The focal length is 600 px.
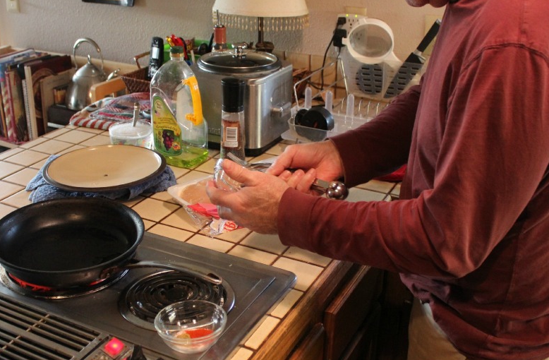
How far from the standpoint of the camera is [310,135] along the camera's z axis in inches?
60.1

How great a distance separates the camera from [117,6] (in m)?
2.27

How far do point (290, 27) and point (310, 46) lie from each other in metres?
0.10

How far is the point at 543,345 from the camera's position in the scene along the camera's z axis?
3.05ft

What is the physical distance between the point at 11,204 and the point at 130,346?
54 centimetres

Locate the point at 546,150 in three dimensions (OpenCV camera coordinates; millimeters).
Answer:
(311, -34, 702)

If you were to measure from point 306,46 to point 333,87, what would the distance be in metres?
0.16

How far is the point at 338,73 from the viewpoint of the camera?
193cm

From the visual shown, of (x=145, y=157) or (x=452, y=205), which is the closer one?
(x=452, y=205)

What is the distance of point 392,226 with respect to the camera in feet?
2.66

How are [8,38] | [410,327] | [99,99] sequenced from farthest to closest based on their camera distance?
[8,38]
[99,99]
[410,327]

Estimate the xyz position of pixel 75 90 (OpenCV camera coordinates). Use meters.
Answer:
(-0.73, -0.33, 2.21)

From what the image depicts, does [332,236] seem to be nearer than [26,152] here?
Yes

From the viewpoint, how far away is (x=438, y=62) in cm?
86

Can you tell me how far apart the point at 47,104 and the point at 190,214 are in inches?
54.2

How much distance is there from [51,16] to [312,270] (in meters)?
1.87

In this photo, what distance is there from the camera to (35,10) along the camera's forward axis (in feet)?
8.06

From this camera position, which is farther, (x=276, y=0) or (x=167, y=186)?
(x=276, y=0)

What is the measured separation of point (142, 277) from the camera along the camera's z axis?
1.00 meters

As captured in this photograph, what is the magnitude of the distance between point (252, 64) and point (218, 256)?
631mm

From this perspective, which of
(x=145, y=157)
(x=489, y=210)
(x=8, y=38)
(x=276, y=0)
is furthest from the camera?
(x=8, y=38)

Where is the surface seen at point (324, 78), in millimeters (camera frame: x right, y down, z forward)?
(161, -329, 1970)

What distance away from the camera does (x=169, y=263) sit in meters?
1.01
